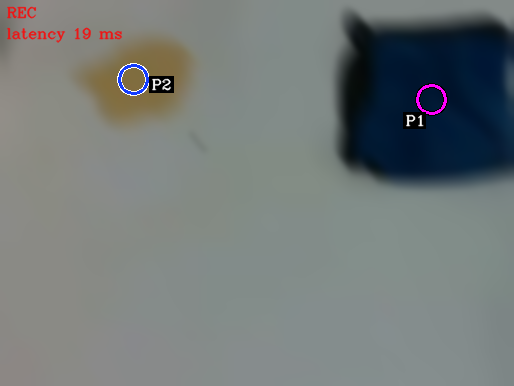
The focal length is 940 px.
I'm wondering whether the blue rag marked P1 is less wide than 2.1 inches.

no

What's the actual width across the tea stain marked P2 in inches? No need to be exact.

3 inches

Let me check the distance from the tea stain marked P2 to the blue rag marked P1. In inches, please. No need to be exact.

8 inches

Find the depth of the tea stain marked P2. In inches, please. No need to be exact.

25 inches

